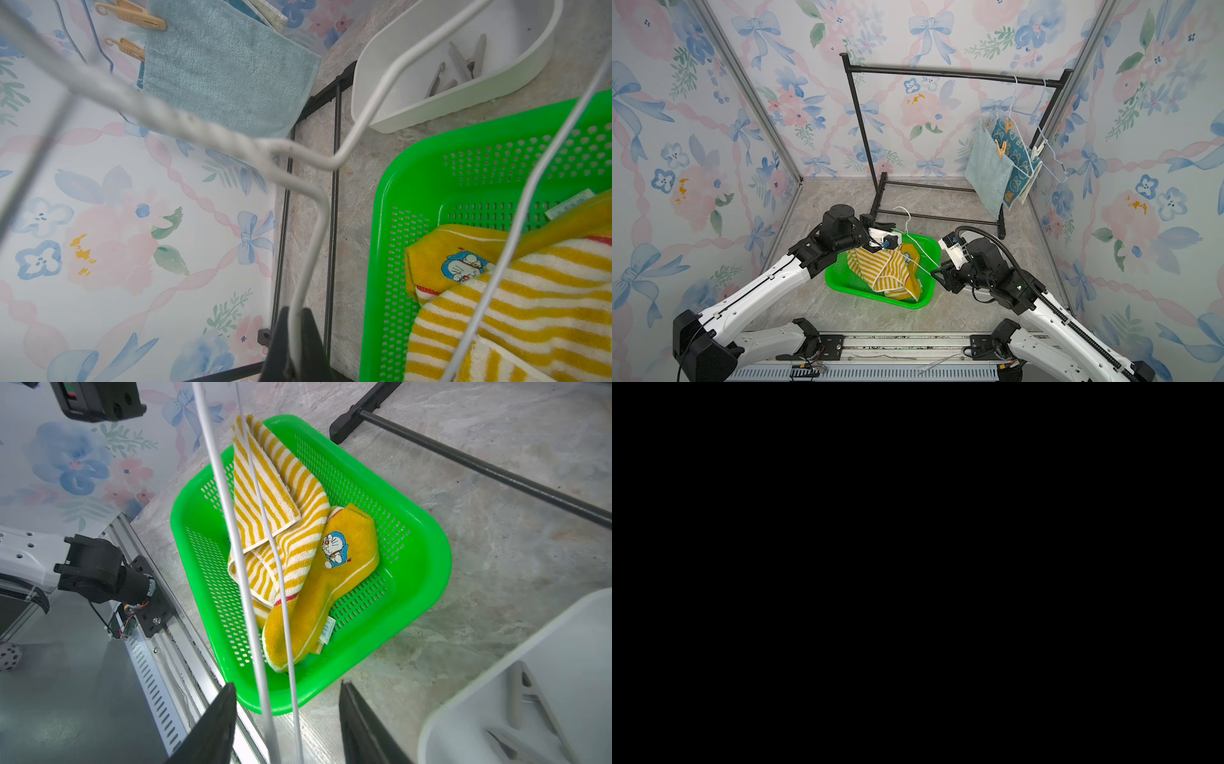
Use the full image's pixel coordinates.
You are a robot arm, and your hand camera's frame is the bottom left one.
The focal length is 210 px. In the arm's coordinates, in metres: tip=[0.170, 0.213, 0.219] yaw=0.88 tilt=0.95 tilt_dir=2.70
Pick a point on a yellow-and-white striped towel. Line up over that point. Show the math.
Yellow-and-white striped towel: pixel (264, 491)
Spot straight below the gripper: (345, 688)
Offset right in the picture ~ -0.076 m
Offset up in the picture ~ 0.227 m
Picture right, in the arm's axes = (cos(yaw), sin(yaw)) = (cos(0.88), sin(0.88)) = (0.637, 0.771)
Picture up, in the arm's axes = (-sin(yaw), cos(yaw)) = (-0.771, 0.637)
Move = offset right * picture right + offset up * picture up = -0.076 * (0.637, 0.771) + 0.227 * (-0.771, 0.637) = (-0.223, 0.086) m
Goal = tip + move = (0.170, 0.213) + (-0.223, 0.086) = (-0.053, 0.299) m
Distance to move = sqrt((-0.223)**2 + 0.086**2) = 0.239 m
Already lined up (within 0.02 m)? 0.239 >= 0.02, so no
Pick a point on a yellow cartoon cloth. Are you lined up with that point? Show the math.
Yellow cartoon cloth: pixel (331, 580)
Spot straight below the gripper: (345, 688)
Offset right in the picture ~ -0.005 m
Offset up in the picture ~ 0.125 m
Picture right, in the arm's axes = (cos(yaw), sin(yaw)) = (cos(0.88), sin(0.88)) = (0.637, 0.771)
Picture up, in the arm's axes = (-sin(yaw), cos(yaw)) = (-0.771, 0.637)
Move = offset right * picture right + offset up * picture up = -0.005 * (0.637, 0.771) + 0.125 * (-0.771, 0.637) = (-0.100, 0.076) m
Goal = tip + move = (0.170, 0.213) + (-0.100, 0.076) = (0.070, 0.289) m
Distance to move = sqrt((-0.100)**2 + 0.076**2) = 0.126 m
Lined up (within 0.02 m)? 0.126 >= 0.02, so no
